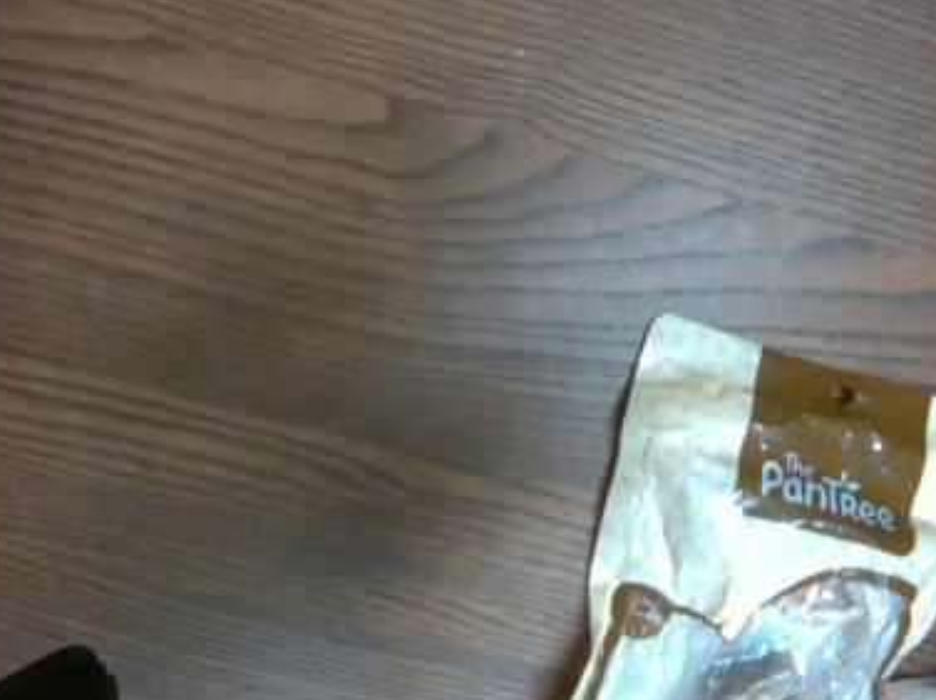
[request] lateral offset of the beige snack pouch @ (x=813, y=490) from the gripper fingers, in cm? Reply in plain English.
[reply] Taken left-right from the claw, the beige snack pouch @ (x=813, y=490) is located 10.2 centimetres right.
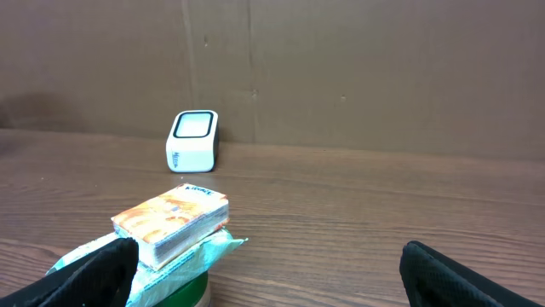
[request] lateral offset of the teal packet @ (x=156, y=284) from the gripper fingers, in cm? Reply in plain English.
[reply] Taken left-right from the claw, the teal packet @ (x=156, y=284) is located 7.7 centimetres left.
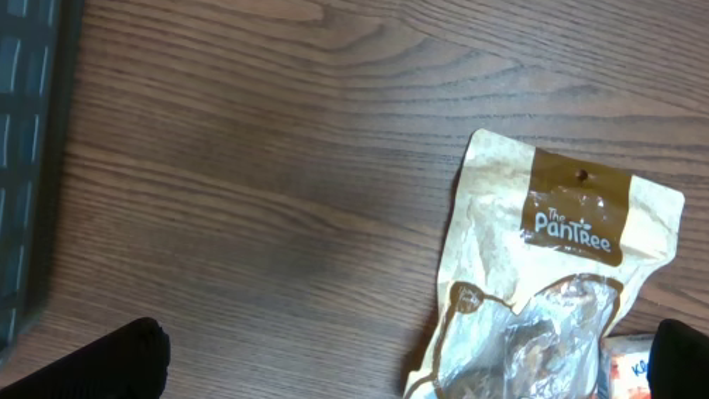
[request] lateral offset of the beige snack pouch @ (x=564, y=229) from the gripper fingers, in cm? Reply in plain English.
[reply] Taken left-right from the claw, the beige snack pouch @ (x=564, y=229) is located 10.2 centimetres right.
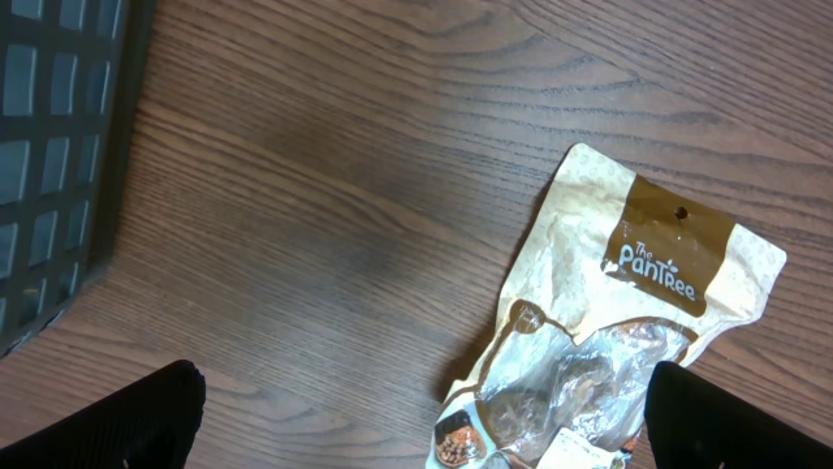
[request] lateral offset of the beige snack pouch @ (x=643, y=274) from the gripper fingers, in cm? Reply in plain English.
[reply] Taken left-right from the claw, the beige snack pouch @ (x=643, y=274) is located 13.1 centimetres right.
